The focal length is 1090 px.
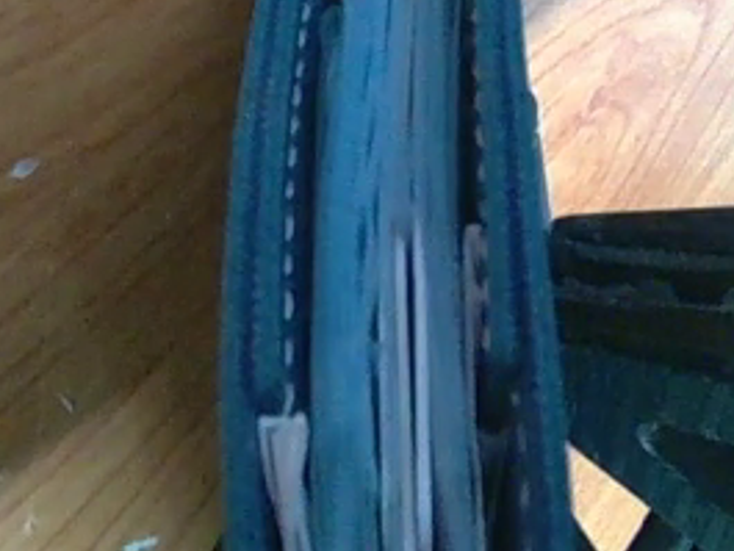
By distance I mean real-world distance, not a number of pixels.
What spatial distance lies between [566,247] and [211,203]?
0.111ft

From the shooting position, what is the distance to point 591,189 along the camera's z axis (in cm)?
17.1

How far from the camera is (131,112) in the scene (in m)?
0.090

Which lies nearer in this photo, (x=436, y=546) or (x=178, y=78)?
(x=436, y=546)

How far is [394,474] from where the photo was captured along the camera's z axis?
7.0 centimetres

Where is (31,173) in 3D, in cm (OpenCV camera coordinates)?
(-2.6, -0.8, 8.4)

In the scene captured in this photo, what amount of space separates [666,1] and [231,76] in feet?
0.310

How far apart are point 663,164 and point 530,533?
0.448 feet

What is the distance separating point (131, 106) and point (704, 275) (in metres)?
0.051

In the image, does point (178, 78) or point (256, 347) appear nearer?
point (256, 347)

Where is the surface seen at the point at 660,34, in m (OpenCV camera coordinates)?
(0.047, -0.039, 0.170)

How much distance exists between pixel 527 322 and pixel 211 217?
0.137 ft

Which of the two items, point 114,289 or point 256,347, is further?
point 114,289

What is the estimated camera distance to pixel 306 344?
2.86 inches

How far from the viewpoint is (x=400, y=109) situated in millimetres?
81

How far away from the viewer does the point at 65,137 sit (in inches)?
3.36

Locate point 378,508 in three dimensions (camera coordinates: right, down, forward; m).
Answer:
(0.001, 0.014, 0.070)

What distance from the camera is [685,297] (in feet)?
0.318

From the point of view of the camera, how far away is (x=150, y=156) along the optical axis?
9.4 cm

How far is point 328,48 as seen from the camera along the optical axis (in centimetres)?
8.3
